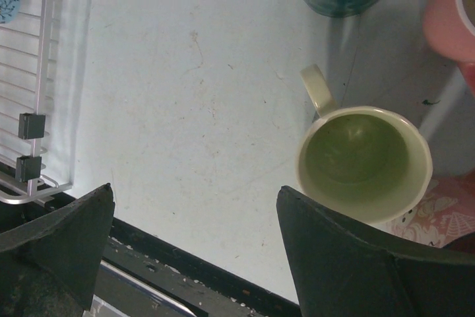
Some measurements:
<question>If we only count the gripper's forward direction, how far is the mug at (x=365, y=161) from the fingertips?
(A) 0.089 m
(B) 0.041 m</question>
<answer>(A)</answer>
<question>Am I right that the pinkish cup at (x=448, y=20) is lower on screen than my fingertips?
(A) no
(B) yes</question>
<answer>(A)</answer>
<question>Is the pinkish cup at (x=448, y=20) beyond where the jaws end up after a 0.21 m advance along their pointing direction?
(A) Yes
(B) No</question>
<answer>(B)</answer>
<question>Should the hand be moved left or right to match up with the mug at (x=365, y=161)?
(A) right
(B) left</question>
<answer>(A)</answer>
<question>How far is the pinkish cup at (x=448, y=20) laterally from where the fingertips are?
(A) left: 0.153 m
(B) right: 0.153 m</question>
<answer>(B)</answer>
